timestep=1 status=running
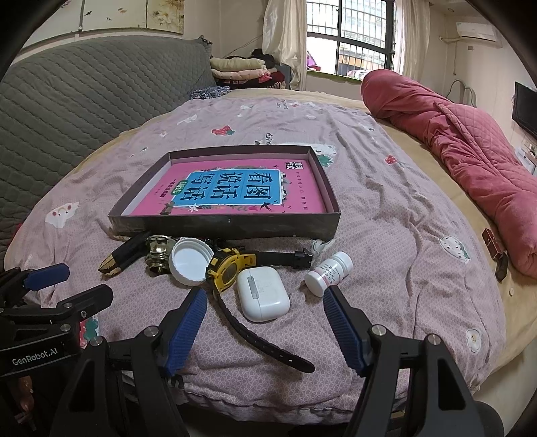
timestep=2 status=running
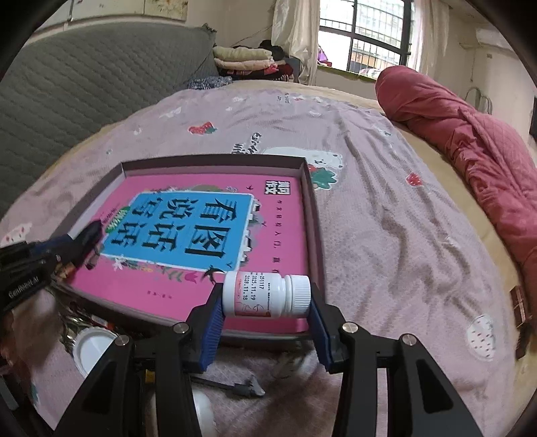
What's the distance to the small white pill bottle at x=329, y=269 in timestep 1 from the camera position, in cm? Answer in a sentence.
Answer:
The small white pill bottle at x=329, y=269 in timestep 1 has a depth from the camera of 18.5 cm.
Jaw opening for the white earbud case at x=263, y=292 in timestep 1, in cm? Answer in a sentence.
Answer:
The estimated width of the white earbud case at x=263, y=292 in timestep 1 is 4.4 cm.
